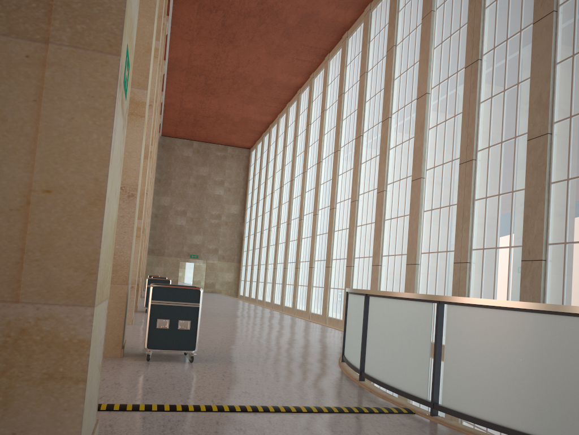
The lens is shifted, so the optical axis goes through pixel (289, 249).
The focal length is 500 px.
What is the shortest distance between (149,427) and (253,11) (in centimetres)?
2831

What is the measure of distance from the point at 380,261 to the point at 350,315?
12568 mm

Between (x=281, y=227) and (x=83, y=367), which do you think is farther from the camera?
(x=281, y=227)

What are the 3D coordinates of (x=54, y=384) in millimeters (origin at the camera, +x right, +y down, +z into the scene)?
(-1828, 1041, 3894)

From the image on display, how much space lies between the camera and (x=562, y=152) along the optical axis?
44.1ft

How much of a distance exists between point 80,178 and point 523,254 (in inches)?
521

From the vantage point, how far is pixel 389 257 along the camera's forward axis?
2253 centimetres

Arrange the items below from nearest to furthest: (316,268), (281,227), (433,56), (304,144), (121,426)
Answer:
(121,426), (433,56), (316,268), (304,144), (281,227)

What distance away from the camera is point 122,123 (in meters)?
4.99

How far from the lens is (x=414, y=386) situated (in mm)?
7721

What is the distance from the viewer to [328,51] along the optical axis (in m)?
33.4

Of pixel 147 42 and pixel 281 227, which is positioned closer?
pixel 147 42

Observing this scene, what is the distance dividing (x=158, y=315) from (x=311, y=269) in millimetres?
23033

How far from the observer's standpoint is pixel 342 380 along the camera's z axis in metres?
9.63

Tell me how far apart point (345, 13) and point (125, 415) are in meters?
27.8

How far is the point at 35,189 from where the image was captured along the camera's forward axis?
392 cm

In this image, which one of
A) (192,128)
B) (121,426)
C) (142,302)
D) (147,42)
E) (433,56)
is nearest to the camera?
(121,426)

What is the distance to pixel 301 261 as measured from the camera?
117 ft

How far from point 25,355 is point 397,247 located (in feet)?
63.5

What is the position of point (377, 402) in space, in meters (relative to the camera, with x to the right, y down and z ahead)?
(1.40, 2.41, 7.92)

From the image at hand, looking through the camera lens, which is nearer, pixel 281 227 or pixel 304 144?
pixel 304 144

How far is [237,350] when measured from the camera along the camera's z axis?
491 inches

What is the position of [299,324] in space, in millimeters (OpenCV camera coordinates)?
(463, 3290, 22143)
